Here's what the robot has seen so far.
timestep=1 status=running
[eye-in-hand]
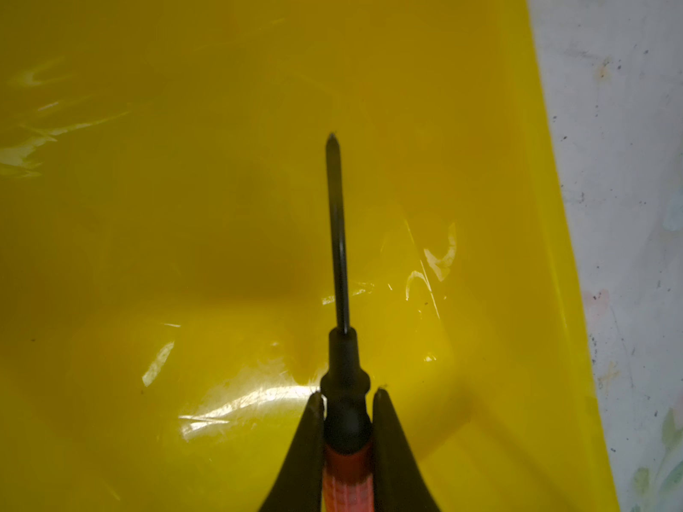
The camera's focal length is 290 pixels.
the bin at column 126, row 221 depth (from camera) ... 10 cm.
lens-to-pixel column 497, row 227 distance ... 8 cm.
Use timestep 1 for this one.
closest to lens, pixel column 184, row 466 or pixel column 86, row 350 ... Pixel column 86, row 350.
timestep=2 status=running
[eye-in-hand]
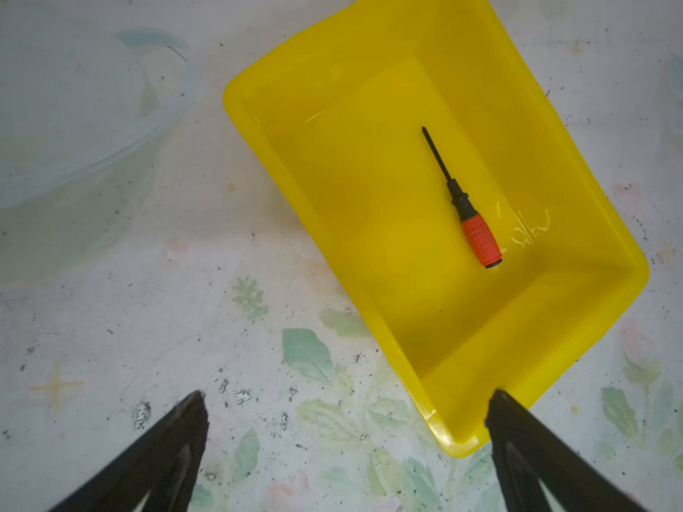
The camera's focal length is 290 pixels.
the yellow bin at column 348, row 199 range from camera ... 23 cm.
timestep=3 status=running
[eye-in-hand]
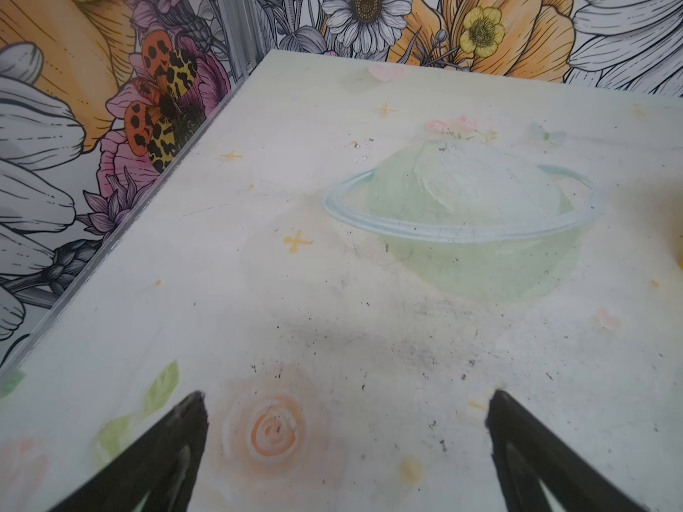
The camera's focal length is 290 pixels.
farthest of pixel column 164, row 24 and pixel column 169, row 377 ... Pixel column 164, row 24.
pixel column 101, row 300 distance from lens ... 23 cm.
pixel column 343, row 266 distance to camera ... 24 cm.
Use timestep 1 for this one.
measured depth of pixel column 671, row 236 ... 22 cm.
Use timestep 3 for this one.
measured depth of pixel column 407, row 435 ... 17 cm.
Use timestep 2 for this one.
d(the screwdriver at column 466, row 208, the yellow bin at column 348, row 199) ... 10 cm.
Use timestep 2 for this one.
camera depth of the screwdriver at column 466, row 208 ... 23 cm.
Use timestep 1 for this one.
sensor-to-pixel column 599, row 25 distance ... 16 cm.
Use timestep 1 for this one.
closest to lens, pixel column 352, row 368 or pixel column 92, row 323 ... Pixel column 352, row 368.
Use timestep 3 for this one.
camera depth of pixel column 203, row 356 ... 20 cm.
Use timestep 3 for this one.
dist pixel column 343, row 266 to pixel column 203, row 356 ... 12 cm.
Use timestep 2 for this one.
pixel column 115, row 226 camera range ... 22 cm.
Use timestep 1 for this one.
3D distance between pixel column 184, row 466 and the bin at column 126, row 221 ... 10 cm.
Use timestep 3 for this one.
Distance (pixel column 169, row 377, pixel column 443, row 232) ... 23 cm.
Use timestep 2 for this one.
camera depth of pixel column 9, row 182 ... 21 cm.
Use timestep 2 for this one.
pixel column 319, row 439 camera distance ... 23 cm.
